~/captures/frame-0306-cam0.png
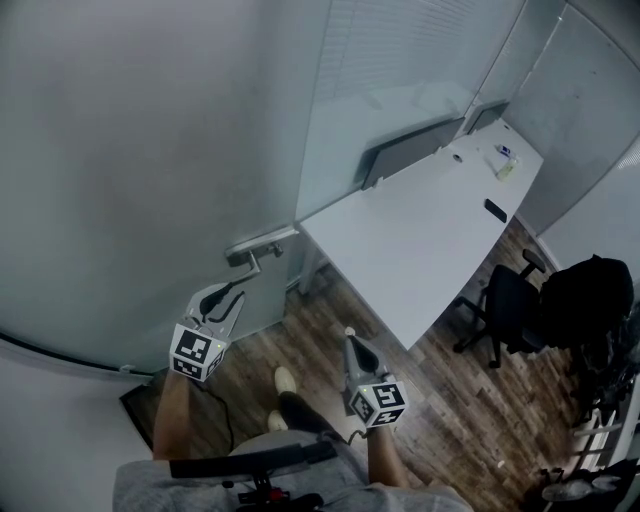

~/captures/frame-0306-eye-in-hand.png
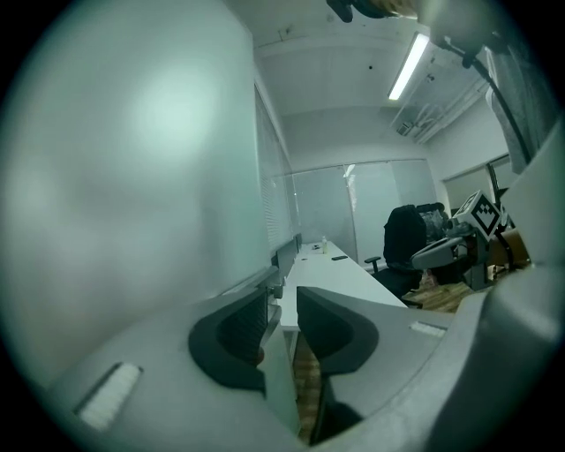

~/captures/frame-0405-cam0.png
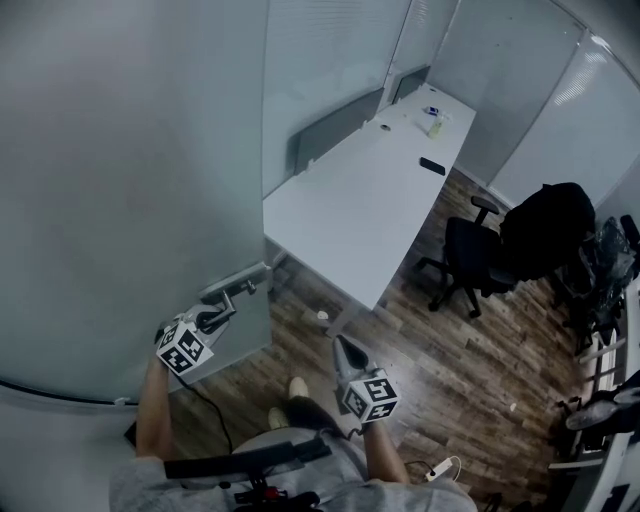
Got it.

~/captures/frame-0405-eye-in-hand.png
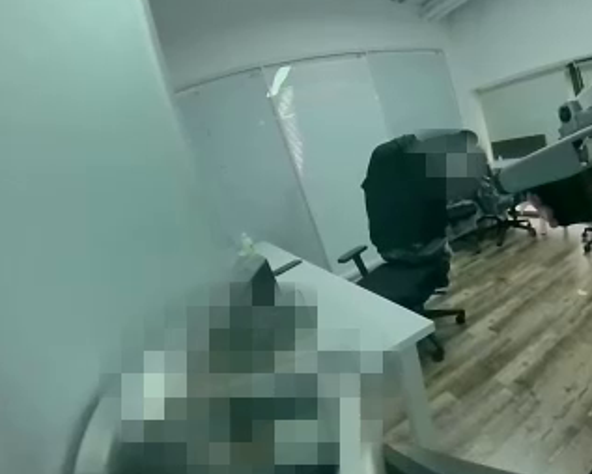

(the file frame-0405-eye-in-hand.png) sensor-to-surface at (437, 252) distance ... 1.36 m.
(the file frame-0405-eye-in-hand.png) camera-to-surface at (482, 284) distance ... 1.80 m.
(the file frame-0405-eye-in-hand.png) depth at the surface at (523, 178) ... 0.21 m.
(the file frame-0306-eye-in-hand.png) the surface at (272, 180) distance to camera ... 1.06 m.
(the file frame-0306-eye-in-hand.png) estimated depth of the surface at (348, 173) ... 2.49 m.
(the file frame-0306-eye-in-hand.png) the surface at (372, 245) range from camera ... 2.38 m.
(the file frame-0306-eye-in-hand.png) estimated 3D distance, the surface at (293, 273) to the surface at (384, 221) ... 2.45 m.
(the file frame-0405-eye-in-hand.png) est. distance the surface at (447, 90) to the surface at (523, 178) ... 3.77 m.
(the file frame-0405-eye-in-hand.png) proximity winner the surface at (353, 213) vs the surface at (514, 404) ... The surface at (514, 404).
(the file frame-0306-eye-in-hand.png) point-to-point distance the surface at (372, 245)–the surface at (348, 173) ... 1.58 m.
